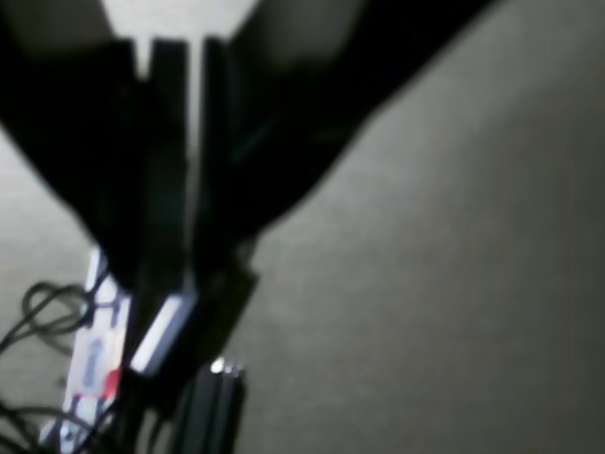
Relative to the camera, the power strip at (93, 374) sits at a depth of 68.8 centimeters.
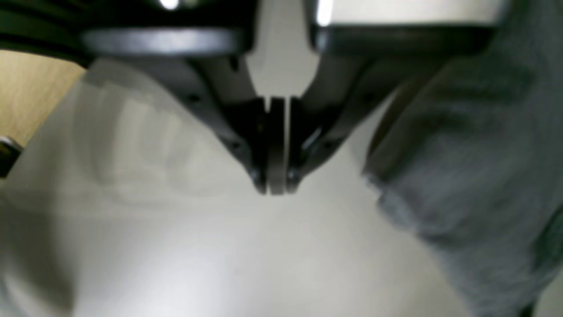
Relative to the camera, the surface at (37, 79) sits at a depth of 86.4 centimeters.
